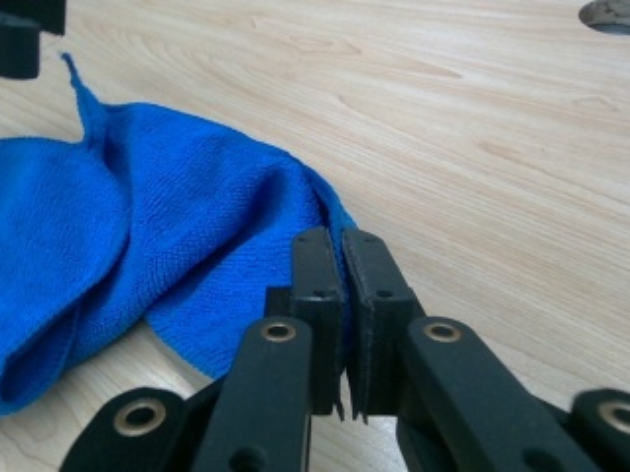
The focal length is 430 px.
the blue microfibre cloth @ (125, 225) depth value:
0.178m.
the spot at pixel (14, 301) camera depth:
0.163m.
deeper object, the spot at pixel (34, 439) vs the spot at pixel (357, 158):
The spot at pixel (357, 158).
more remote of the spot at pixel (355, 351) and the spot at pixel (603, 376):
The spot at pixel (603, 376).
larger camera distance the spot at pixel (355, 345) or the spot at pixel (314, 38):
The spot at pixel (314, 38).
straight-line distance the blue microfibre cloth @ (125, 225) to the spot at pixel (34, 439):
0.090m.
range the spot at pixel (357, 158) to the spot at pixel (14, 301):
0.172m.
